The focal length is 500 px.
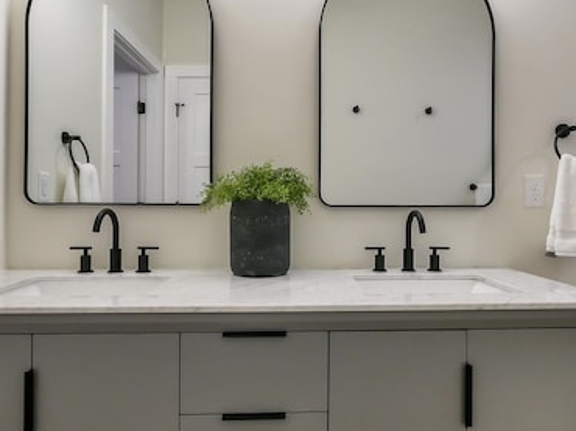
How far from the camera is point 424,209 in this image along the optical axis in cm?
167

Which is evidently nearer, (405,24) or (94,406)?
(94,406)

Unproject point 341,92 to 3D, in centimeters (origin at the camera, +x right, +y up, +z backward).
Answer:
(18, 41, -165)

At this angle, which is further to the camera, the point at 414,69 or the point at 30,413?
the point at 414,69

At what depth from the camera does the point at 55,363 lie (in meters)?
1.14

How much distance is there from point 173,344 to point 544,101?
145cm

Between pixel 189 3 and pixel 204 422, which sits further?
pixel 189 3

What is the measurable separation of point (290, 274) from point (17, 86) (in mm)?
1085

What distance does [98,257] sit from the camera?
1680 mm

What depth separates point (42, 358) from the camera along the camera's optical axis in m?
1.13

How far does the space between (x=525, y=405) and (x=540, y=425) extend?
0.20 feet

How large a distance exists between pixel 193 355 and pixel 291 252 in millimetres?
618

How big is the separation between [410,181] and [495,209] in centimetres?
32

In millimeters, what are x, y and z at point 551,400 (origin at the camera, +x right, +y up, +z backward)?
(630, -441, -1171)

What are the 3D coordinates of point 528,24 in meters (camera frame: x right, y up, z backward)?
(0.84, 0.67, -1.67)

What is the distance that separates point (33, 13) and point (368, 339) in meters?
1.48

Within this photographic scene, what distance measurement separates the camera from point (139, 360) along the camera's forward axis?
1.14 metres

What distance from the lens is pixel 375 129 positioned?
1.65 m

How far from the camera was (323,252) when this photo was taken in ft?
5.53

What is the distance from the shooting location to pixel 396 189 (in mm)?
1663

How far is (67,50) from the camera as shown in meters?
1.65
